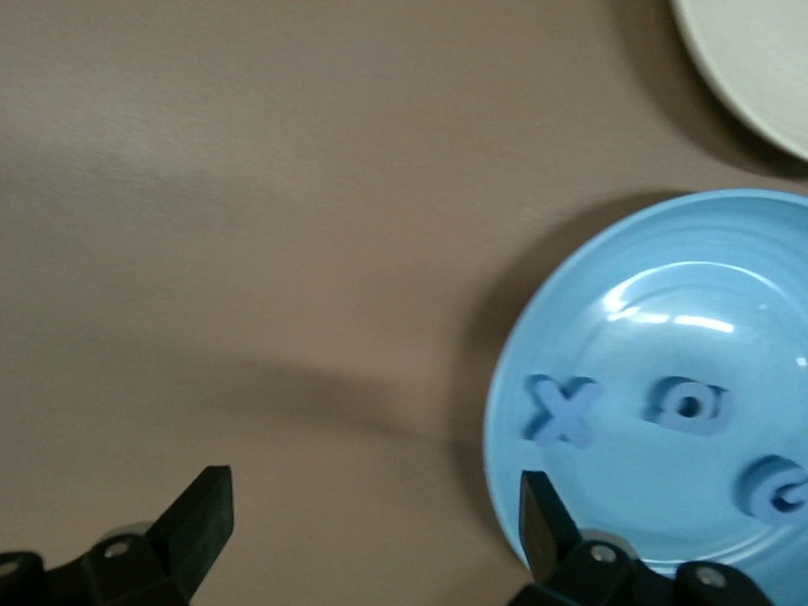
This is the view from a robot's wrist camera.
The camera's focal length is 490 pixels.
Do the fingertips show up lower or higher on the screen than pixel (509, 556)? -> higher
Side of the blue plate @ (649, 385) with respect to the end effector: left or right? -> right
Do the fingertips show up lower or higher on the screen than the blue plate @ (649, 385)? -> lower
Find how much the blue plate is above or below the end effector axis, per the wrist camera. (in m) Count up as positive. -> +0.022
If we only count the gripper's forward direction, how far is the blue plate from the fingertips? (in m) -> 0.059
